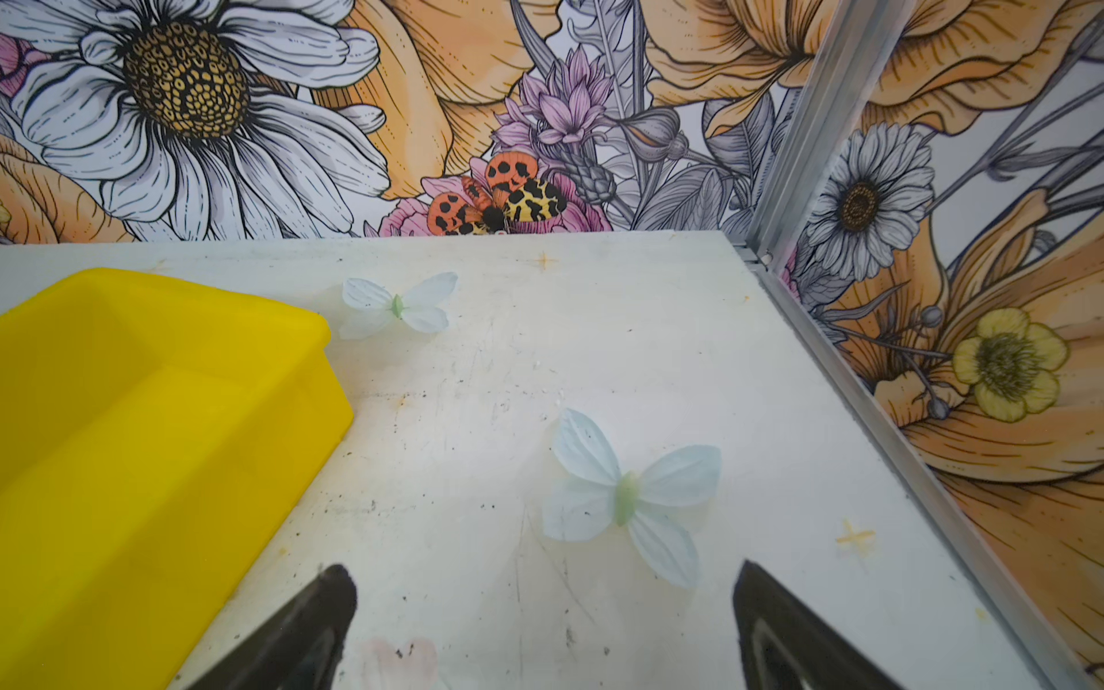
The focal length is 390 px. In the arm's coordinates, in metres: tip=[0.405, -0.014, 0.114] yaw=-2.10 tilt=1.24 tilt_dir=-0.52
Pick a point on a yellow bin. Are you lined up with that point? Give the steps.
Yellow bin: pixel (178, 413)
Going straight down, the gripper lands at: (539, 665)
Gap right in the image ≈ -0.241 m
Gap up in the image ≈ 0.129 m
Image right, in the arm's axes = (cos(yaw), sin(yaw)) = (cos(-2.10), sin(-2.10)) = (-0.505, -0.863)
Image up, in the arm's axes = (-sin(yaw), cos(yaw)) = (0.863, -0.505)
Move = gap right * image right + gap up * image up = -0.241 * (-0.505, -0.863) + 0.129 * (0.863, -0.505) = (0.233, 0.143) m
Goal = tip + move = (0.405, -0.014) + (0.233, 0.143) = (0.638, 0.129) m
Distance to move = sqrt(0.233^2 + 0.143^2) = 0.273 m
Lined up (within 0.02 m)? 0.273 >= 0.02, so no
